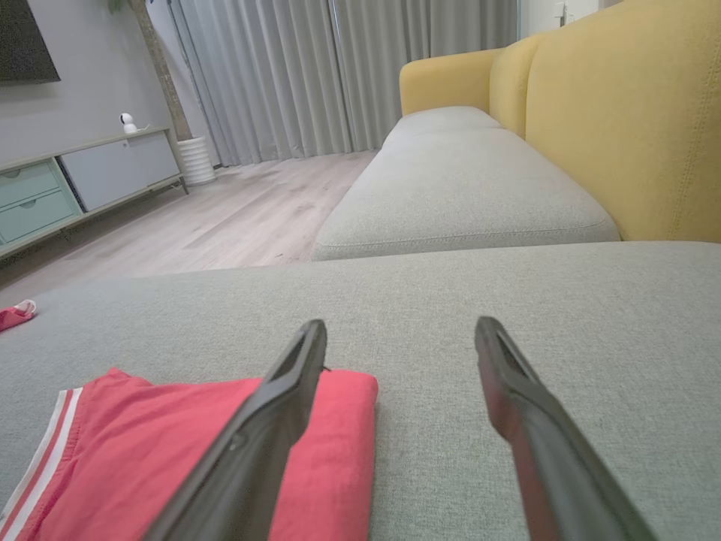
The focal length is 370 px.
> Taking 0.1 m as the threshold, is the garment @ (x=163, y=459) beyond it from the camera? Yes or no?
yes
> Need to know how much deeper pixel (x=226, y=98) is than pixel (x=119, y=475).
Around 3.68 m, I think.
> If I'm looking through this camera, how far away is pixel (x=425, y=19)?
About 3.22 m.
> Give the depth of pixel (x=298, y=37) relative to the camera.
Maybe 3.50 m.
